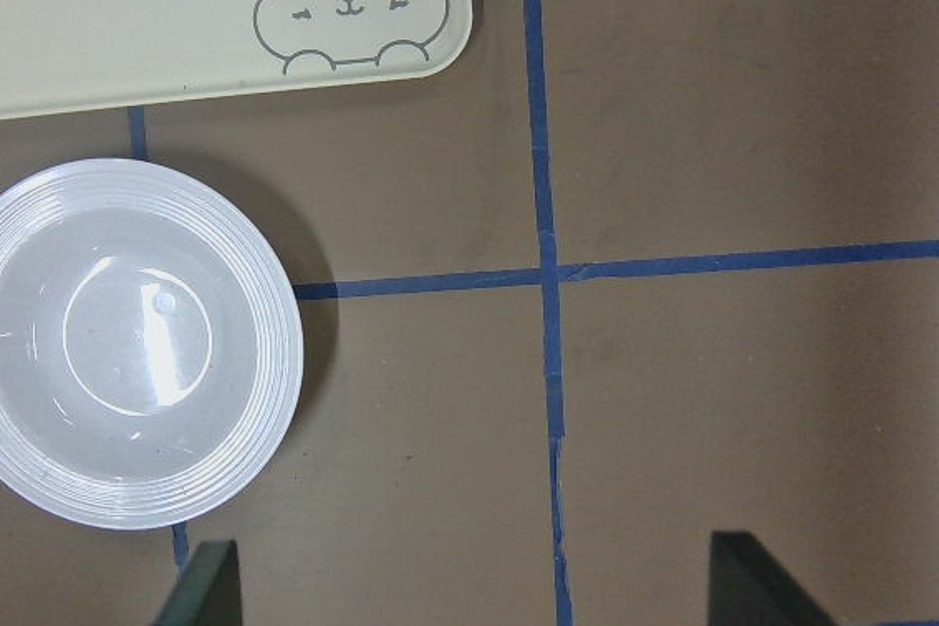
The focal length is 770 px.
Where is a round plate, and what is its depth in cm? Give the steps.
Pixel: (120, 332)
Edges: (119, 159), (119, 527)
Apparent size = 527 − 159 = 368 px
Physical size ≈ 22.1 cm
Distance from the camera = focal length × physical size / apparent size = 770 × 22.1 / 368 = 46.2 cm
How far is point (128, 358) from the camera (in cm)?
48.4
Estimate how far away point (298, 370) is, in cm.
44.8
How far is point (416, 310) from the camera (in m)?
0.474
